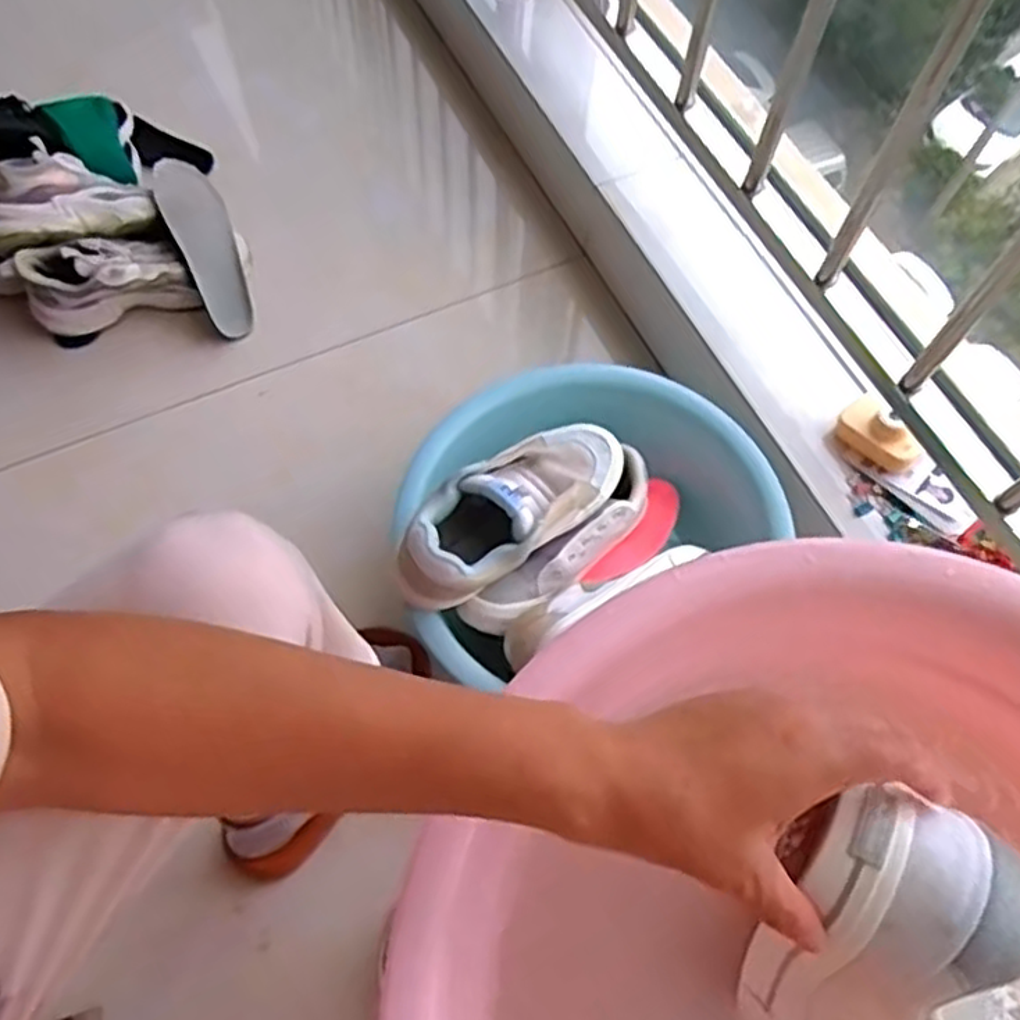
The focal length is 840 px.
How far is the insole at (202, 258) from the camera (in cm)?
100.0
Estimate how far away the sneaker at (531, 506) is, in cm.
76.5
